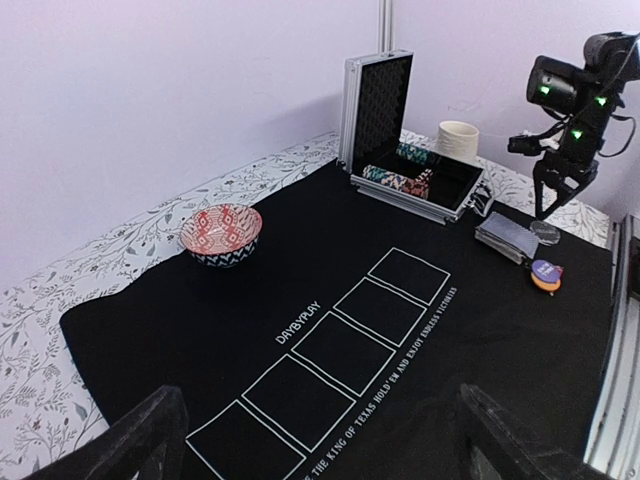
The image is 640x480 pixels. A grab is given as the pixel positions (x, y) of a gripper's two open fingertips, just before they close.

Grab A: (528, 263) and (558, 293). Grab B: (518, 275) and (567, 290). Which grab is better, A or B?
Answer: B

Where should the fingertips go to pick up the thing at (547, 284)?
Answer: [[519, 273], [564, 283]]

